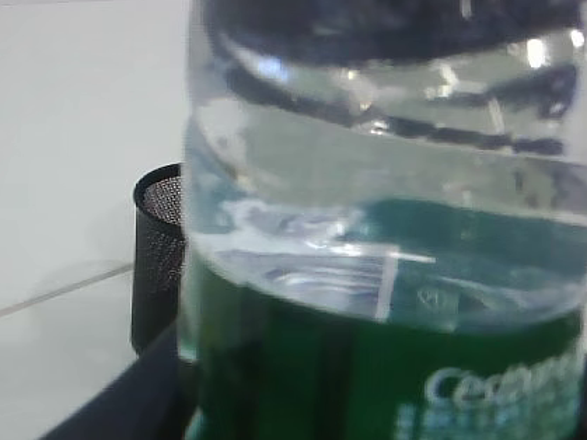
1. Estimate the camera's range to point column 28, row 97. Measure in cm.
Roughly 71.9 centimetres.
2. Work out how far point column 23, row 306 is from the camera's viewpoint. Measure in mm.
Roughly 459 millimetres.
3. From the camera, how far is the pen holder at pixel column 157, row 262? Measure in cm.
Roughly 38.6 centimetres.
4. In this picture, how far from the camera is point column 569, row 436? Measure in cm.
Roughly 7.9 centimetres.
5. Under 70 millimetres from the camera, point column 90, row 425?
No.
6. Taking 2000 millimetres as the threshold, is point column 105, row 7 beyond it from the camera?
No.
